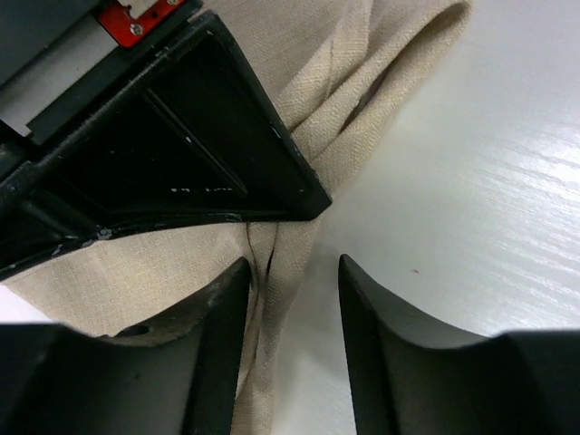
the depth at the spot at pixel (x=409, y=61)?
roughly 5.2 inches
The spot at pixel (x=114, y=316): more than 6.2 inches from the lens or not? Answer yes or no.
yes
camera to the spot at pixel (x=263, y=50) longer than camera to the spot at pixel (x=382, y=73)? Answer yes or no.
yes
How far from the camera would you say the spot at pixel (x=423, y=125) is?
roughly 5.4 inches
